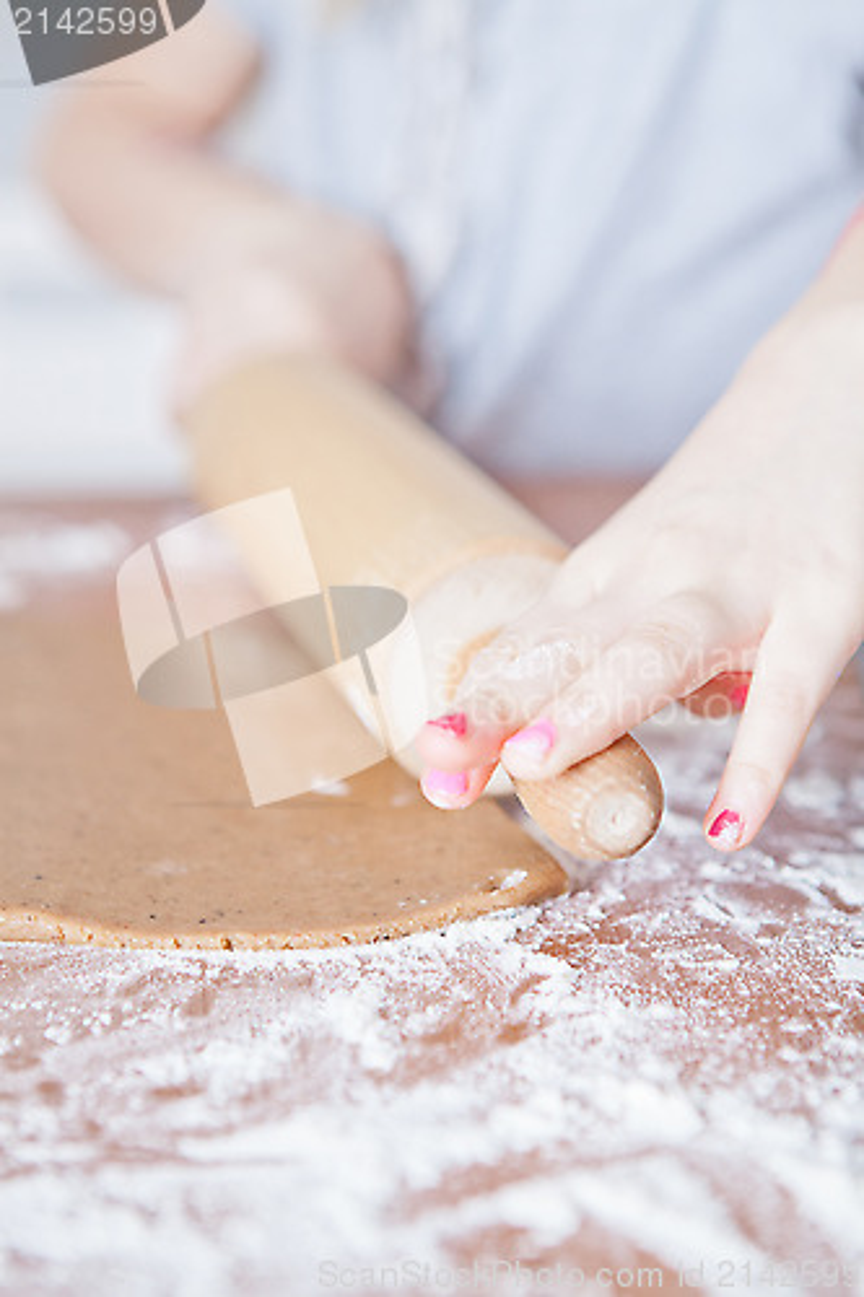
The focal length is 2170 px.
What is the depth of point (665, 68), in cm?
92.7
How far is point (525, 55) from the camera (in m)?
0.96
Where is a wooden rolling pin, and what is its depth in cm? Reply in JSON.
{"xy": [408, 551], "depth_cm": 67.7}
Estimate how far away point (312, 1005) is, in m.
0.56
